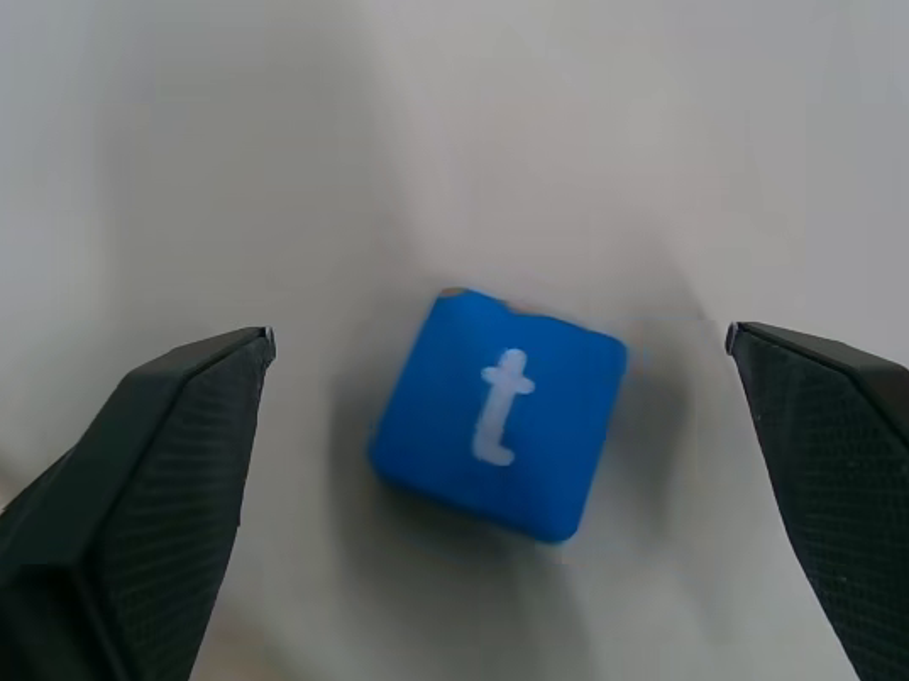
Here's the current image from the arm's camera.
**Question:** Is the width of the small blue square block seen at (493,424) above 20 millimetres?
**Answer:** Yes

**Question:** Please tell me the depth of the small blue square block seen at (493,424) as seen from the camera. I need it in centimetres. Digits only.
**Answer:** 9.5

